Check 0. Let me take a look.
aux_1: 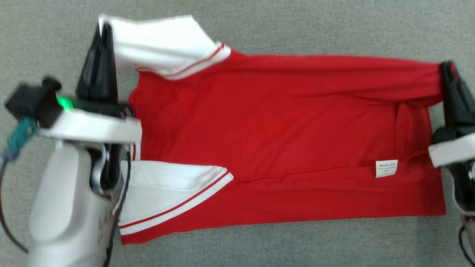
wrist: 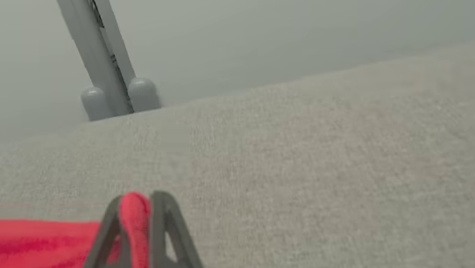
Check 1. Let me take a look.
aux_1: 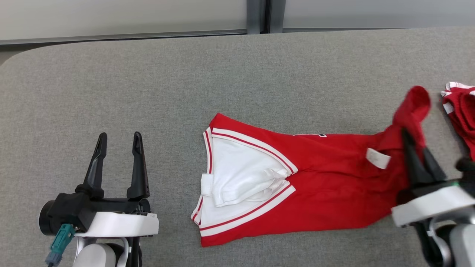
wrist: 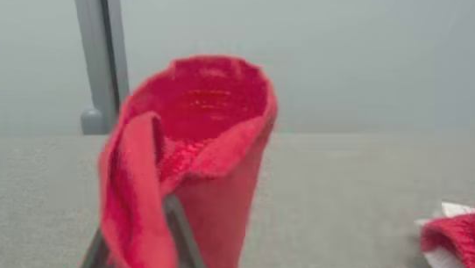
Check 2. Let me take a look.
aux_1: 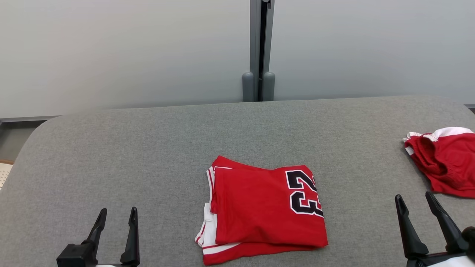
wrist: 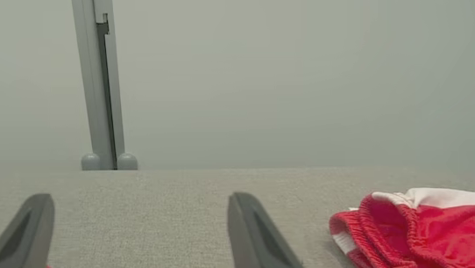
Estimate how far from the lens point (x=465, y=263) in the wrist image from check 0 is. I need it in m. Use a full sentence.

The camera's distance to point (x=465, y=263) in the wrist image from check 0 comes out to 0.166 metres.

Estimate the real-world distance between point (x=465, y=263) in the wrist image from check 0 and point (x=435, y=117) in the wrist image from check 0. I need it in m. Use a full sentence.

Going straight from point (x=465, y=263) in the wrist image from check 0 to point (x=435, y=117) in the wrist image from check 0 covers 0.094 metres.

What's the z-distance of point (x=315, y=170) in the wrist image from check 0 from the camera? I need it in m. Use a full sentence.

From where the picture was taken, point (x=315, y=170) in the wrist image from check 0 is about 0.219 metres away.

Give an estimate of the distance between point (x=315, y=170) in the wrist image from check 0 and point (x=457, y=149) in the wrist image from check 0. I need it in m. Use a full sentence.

The distance of point (x=315, y=170) in the wrist image from check 0 from point (x=457, y=149) in the wrist image from check 0 is about 0.061 metres.

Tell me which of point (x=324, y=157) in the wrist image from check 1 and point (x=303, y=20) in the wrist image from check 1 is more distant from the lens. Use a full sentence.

Between point (x=324, y=157) in the wrist image from check 1 and point (x=303, y=20) in the wrist image from check 1, the one lying at greater depth is point (x=303, y=20) in the wrist image from check 1.

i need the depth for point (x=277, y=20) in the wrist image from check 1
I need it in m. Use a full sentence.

The camera's distance to point (x=277, y=20) in the wrist image from check 1 comes out to 0.657 metres.

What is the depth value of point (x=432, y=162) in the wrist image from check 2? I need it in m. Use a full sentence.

The camera's distance to point (x=432, y=162) in the wrist image from check 2 comes out to 0.896 metres.

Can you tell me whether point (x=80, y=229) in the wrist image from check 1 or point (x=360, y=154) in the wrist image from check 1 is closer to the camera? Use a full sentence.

Looking at point (x=80, y=229) in the wrist image from check 1 and point (x=360, y=154) in the wrist image from check 1, the camera sits closer to point (x=80, y=229) in the wrist image from check 1.

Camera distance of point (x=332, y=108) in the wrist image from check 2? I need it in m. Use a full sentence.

Point (x=332, y=108) in the wrist image from check 2 appears at a camera distance of 0.835 metres.

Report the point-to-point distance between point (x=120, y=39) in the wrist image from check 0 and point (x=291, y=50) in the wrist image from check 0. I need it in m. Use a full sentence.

The segment joining point (x=120, y=39) in the wrist image from check 0 and point (x=291, y=50) in the wrist image from check 0 has a length of 0.225 metres.

